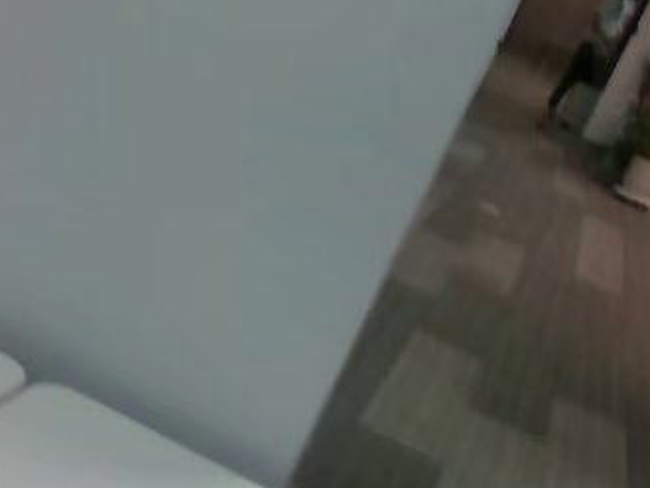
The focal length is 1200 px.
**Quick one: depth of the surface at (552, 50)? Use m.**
6.672

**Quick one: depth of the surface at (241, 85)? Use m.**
0.799

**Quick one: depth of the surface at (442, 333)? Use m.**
3.356

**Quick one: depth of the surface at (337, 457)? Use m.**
2.408

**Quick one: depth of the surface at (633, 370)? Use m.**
3.733

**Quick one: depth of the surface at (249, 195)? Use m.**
0.817

